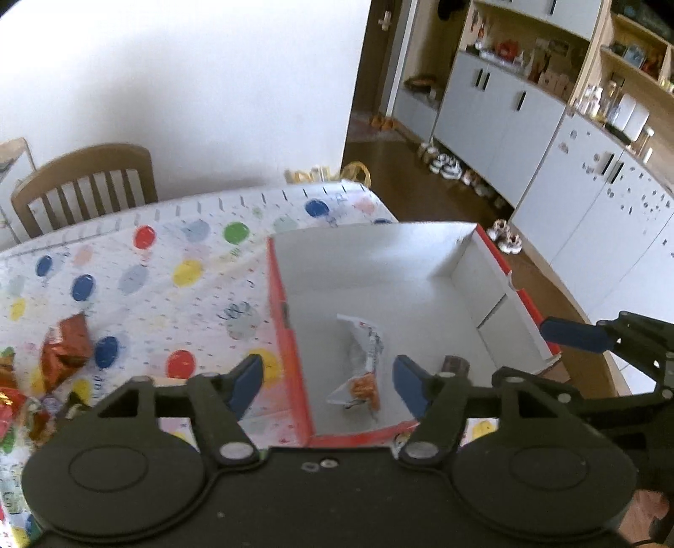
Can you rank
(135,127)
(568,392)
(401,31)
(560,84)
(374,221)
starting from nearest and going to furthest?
1. (568,392)
2. (374,221)
3. (135,127)
4. (560,84)
5. (401,31)

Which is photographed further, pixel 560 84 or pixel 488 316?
pixel 560 84

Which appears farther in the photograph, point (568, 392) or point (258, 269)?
point (258, 269)

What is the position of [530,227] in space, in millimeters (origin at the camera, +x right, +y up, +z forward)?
(1247, 369, 1655)

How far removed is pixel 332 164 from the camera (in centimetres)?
131.8

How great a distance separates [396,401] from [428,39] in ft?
9.899

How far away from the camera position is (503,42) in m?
1.532

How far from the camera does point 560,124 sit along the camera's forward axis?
1227 mm

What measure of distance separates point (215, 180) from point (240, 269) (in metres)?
0.899

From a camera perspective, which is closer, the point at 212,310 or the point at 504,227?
the point at 212,310

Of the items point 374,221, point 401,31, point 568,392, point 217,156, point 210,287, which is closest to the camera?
point 568,392

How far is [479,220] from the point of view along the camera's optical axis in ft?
6.205

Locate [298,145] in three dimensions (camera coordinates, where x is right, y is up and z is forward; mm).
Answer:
(-133, 572, 1181)

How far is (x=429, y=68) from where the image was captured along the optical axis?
231.3 cm

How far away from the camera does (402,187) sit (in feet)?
6.586

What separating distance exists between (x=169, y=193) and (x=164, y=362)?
1015 mm

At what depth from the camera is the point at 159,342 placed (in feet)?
1.098

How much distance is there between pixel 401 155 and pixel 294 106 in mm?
1511

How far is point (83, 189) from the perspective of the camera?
2.073 feet

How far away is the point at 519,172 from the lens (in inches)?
63.97

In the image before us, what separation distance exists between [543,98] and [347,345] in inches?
74.52

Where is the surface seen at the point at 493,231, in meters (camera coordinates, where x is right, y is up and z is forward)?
(0.998, 0.343, 1.733)

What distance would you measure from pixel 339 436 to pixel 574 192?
6.027 ft
